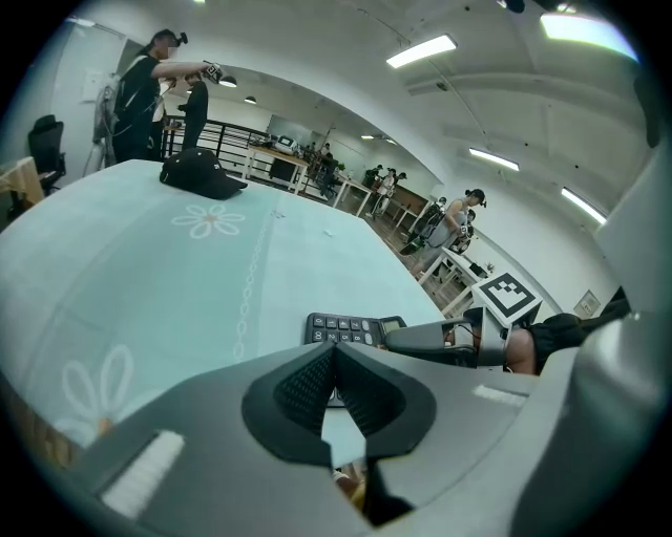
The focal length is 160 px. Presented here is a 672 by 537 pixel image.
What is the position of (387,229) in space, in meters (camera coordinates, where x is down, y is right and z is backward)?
(-1.053, 1.476, -4.299)

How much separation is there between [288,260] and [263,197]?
327mm

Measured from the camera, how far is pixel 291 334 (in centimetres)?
18.9

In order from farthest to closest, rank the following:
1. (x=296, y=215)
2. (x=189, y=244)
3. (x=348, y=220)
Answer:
(x=348, y=220) → (x=296, y=215) → (x=189, y=244)

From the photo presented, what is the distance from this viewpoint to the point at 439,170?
3.771 m

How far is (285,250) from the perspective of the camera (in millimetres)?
321

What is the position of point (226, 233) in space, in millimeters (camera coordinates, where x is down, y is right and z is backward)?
(-66, -219, -276)

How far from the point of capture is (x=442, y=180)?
399.6 centimetres

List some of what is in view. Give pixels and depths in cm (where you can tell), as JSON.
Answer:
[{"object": "person", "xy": [142, 90]}, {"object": "black cap", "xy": [200, 173], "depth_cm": 31.6}]

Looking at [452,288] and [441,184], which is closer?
[452,288]

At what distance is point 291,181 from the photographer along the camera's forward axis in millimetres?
3202

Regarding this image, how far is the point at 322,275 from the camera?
1.024 ft

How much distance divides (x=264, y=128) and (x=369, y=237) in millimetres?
8226

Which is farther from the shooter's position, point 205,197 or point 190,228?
point 205,197

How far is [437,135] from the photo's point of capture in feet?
10.156

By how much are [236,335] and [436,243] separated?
2.297 metres

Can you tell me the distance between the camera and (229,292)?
193mm

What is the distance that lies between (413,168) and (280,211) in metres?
6.114
